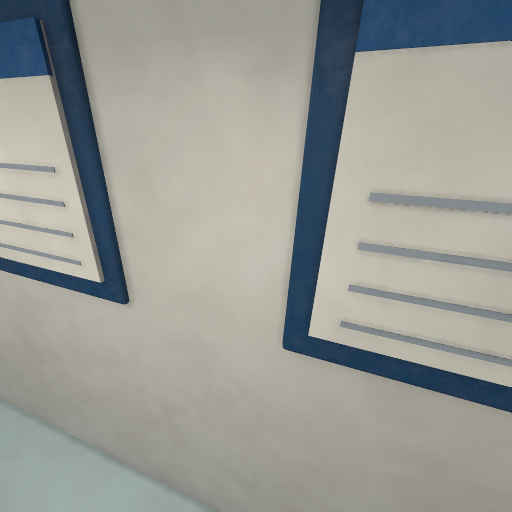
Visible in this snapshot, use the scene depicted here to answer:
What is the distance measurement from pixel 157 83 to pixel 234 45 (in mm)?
259

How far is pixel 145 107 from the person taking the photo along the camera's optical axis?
73.6cm

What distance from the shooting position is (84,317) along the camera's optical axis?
1.281 metres

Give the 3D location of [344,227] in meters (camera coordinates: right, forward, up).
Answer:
(0.237, 0.627, 0.076)

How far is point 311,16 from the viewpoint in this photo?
0.532m

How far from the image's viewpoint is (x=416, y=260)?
1.967ft

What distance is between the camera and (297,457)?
1127mm

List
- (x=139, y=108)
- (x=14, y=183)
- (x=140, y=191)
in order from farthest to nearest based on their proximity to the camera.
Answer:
1. (x=14, y=183)
2. (x=140, y=191)
3. (x=139, y=108)

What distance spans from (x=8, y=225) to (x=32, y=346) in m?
0.998

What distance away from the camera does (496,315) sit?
1.906 feet

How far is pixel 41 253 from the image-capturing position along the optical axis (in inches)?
43.27

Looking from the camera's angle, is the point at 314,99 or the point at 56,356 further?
the point at 56,356

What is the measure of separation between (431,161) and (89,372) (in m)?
1.991

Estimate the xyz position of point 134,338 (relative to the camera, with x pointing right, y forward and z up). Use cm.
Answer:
(-62.5, 120.2, -42.4)

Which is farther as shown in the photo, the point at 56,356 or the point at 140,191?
the point at 56,356

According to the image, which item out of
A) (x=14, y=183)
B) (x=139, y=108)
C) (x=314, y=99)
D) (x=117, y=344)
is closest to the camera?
(x=314, y=99)

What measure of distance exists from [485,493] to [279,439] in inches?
30.41

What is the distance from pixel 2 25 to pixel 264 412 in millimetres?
1710

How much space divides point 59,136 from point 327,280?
1.039m

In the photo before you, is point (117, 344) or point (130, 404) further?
point (130, 404)

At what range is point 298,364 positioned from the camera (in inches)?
36.02

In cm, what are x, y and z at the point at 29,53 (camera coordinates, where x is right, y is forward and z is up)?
(-71.7, 74.0, 64.1)

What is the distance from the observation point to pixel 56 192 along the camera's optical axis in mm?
929
